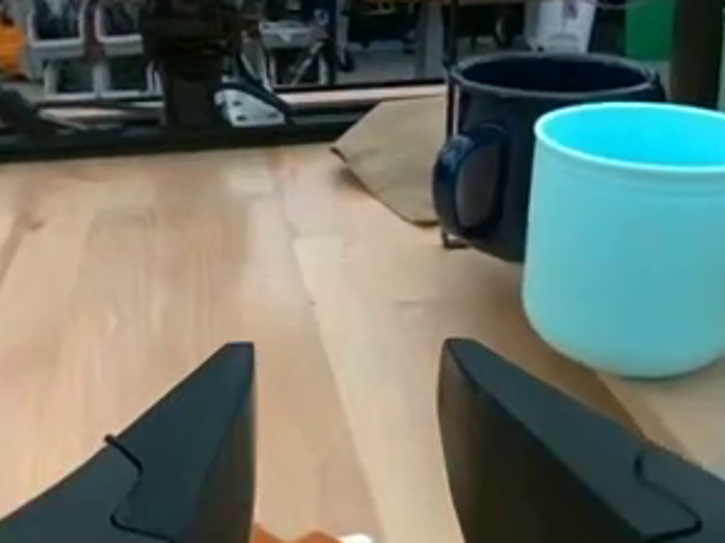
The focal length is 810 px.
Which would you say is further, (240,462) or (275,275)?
(275,275)

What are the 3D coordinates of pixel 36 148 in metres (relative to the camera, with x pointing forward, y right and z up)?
(0.691, -0.294, 0.111)

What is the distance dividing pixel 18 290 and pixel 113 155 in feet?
0.841

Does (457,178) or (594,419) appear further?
(457,178)

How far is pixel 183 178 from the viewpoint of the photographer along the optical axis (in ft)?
2.174

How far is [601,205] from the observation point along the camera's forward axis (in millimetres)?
294

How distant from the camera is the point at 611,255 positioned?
300 millimetres

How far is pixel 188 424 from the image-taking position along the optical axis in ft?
0.254

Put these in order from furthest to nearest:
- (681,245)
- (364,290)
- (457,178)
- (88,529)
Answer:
(364,290) > (457,178) > (681,245) > (88,529)

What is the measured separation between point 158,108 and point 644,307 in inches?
22.32

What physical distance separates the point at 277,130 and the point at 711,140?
1.503ft

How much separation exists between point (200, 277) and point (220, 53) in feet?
0.926

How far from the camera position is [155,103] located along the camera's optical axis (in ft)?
2.539

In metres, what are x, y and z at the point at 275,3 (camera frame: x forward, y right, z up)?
(0.545, -0.061, 0.185)

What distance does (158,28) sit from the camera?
2.172 ft

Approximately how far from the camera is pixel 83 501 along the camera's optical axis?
61 mm

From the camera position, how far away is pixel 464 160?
1.269 ft

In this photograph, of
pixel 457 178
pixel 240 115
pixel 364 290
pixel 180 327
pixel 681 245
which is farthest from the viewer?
pixel 240 115

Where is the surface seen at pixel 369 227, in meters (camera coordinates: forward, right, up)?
(0.571, 0.003, 0.031)

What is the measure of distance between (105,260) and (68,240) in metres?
0.048

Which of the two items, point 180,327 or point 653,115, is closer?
point 653,115

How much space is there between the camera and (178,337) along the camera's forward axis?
1.425ft

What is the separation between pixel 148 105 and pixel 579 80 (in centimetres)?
46.6
